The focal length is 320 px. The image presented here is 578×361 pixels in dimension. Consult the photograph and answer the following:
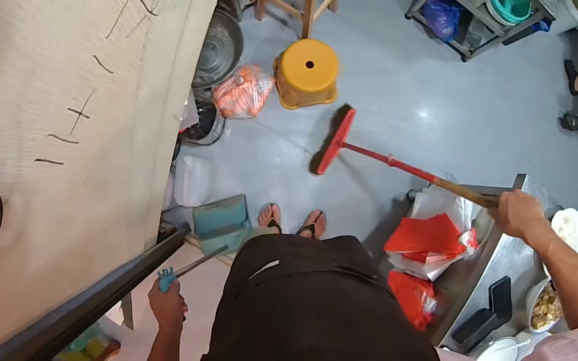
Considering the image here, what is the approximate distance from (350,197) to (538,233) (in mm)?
1097

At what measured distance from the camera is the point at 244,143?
145.1cm

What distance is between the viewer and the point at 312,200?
1449mm

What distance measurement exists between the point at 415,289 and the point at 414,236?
0.574 feet

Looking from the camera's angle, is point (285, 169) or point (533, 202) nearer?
point (533, 202)

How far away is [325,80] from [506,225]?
989mm

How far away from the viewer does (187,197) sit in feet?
3.819

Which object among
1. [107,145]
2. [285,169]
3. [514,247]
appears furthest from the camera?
[285,169]

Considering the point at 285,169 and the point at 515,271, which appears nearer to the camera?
the point at 515,271

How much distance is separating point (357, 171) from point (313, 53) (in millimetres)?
592

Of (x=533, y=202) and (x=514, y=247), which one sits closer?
(x=533, y=202)

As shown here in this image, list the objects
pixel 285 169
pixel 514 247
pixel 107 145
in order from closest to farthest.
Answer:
pixel 107 145 < pixel 514 247 < pixel 285 169

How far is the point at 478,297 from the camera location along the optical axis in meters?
0.705

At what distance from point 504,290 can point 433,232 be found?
0.986ft

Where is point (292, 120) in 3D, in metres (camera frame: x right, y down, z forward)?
(0.015, -0.279, 1.475)

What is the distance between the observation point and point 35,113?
226 mm

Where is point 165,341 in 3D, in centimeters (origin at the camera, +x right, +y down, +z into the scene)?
(-22.8, 30.8, 51.1)

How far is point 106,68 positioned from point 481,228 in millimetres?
986

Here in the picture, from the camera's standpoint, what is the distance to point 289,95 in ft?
4.370

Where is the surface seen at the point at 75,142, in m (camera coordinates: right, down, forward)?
(-0.257, -0.040, 0.317)

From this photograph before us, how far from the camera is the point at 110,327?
1397 millimetres

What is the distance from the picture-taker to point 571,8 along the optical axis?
1125 millimetres

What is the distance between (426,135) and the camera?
4.814ft
